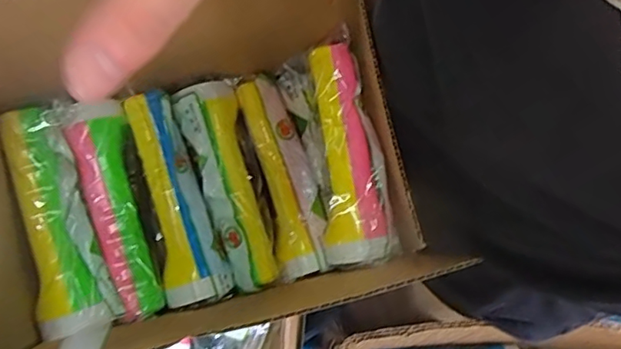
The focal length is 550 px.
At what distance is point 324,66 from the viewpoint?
39.8 cm

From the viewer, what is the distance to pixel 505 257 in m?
0.334

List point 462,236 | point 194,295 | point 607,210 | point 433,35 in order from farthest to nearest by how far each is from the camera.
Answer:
point 194,295, point 462,236, point 433,35, point 607,210

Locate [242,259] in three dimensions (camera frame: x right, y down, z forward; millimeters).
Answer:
(-51, 64, 412)

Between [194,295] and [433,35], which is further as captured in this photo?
[194,295]

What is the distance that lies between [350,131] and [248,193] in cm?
9.0

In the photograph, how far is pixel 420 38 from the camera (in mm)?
269

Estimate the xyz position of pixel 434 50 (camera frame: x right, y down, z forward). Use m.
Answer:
(0.060, -0.060, 0.263)

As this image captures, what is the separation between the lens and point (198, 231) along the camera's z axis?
0.408 meters

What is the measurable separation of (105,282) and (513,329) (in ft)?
1.038

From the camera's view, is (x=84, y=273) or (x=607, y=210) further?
(x=84, y=273)

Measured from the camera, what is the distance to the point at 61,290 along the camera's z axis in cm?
37.9

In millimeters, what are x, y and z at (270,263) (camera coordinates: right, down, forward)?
(-30, 67, 412)

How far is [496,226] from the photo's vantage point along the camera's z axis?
318 millimetres

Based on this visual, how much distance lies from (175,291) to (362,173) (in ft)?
0.533

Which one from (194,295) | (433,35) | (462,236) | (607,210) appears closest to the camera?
(607,210)

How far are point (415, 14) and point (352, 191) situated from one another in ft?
0.515

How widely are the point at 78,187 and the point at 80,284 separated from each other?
6.7cm

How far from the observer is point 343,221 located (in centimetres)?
39.2

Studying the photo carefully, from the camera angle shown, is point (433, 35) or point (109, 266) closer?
point (433, 35)

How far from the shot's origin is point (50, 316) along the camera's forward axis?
37.8 cm

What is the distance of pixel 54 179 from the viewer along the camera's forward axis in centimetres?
38.1

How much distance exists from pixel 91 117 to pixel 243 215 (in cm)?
13.2
